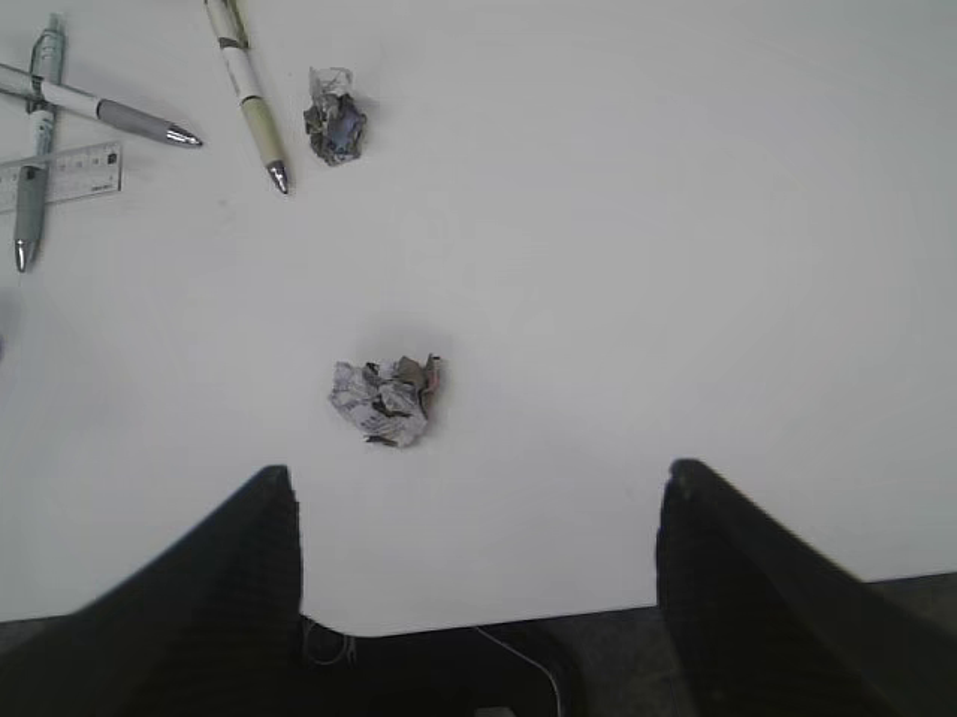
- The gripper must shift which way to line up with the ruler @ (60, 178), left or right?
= left
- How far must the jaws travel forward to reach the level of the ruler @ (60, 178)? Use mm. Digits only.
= 296
